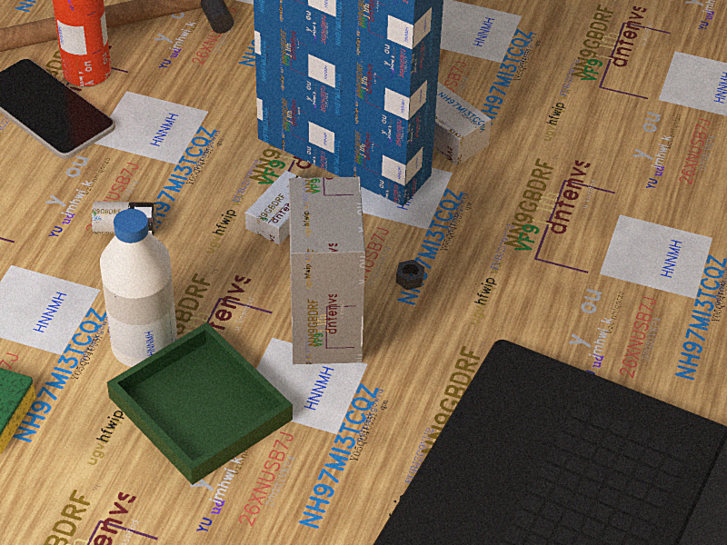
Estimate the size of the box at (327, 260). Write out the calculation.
Physical span: about 17.8 cm
Opposite edges: (326, 177), (329, 362)
Span in pixels = sqrt((329 - 326)^2 + (362 - 177)^2) = 185 px
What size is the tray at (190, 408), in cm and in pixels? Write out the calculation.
Physical span: about 11.8 cm
Opposite edges: (153, 444), (243, 358)
Span in pixels = sqrt((243 - 153)^2 + (444 - 358)^2) = 124 px
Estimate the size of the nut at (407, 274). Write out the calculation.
Physical span: about 2.7 cm
Opposite edges: (396, 273), (423, 276)
Span in pixels = sqrt((423 - 396)^2 + (276 - 273)^2) = 27 px
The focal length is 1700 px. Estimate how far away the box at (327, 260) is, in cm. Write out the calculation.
Distance from the camera = focal length * physical span / span in pixels = 1700 * 17.8 / 185 = 163.6 cm
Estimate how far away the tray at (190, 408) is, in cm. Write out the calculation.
Distance from the camera = focal length * physical span / span in pixels = 1700 * 11.8 / 124 = 161.8 cm
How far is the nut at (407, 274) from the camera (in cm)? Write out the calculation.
Distance from the camera = focal length * physical span / span in pixels = 1700 * 2.7 / 27 = 170.0 cm
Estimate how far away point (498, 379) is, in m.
1.59
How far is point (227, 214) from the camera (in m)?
1.74
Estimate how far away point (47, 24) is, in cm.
190.0
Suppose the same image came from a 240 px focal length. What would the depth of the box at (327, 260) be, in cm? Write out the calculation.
Distance from the camera = focal length * physical span / span in pixels = 240 * 17.8 / 185 = 23.1 cm
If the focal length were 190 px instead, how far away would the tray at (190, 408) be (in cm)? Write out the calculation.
Distance from the camera = focal length * physical span / span in pixels = 190 * 11.8 / 124 = 18.1 cm
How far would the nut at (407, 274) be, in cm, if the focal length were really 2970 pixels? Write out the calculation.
Distance from the camera = focal length * physical span / span in pixels = 2970 * 2.7 / 27 = 297.0 cm
